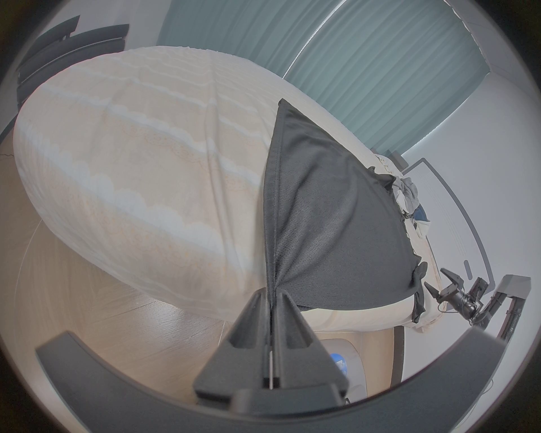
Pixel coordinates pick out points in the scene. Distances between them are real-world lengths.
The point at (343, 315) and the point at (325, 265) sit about 0.072 meters from each other.
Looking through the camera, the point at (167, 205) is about 0.085 meters away.
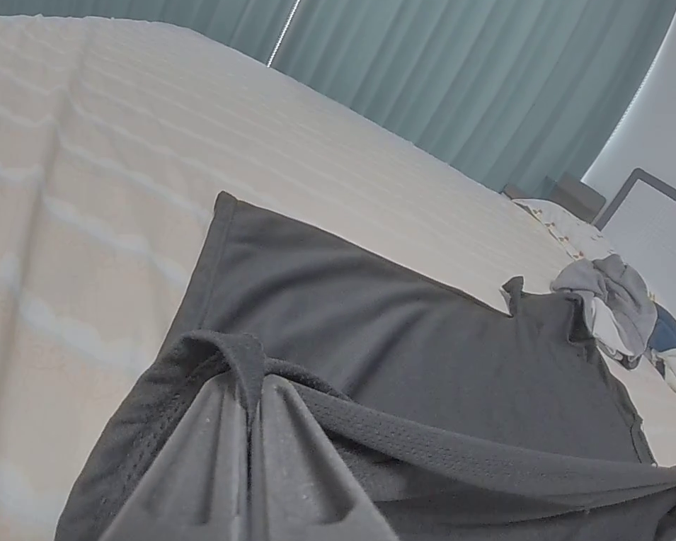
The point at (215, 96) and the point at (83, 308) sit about 0.497 meters from each other.
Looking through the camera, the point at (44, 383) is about 0.124 meters away.
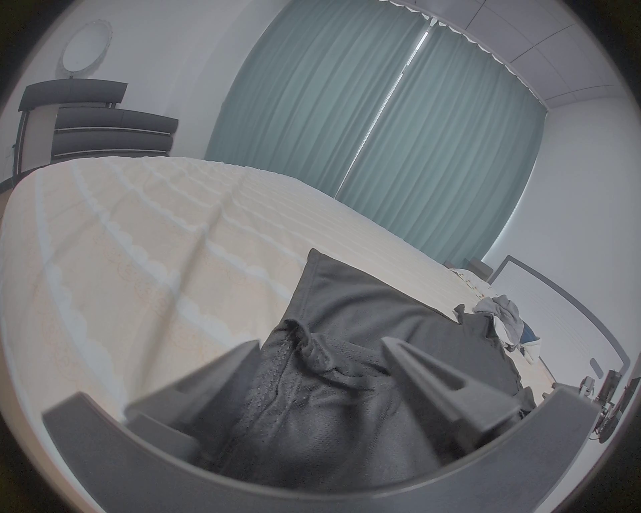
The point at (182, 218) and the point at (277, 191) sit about 0.404 meters from each other.
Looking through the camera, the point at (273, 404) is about 0.080 meters away.
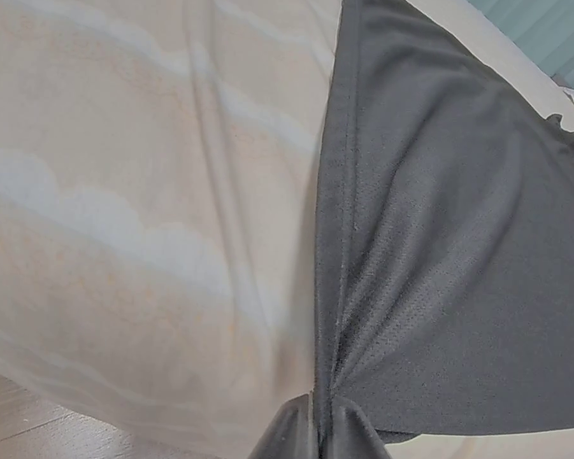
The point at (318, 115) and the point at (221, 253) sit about 0.085 meters from each other.
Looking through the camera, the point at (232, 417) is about 0.118 meters away.
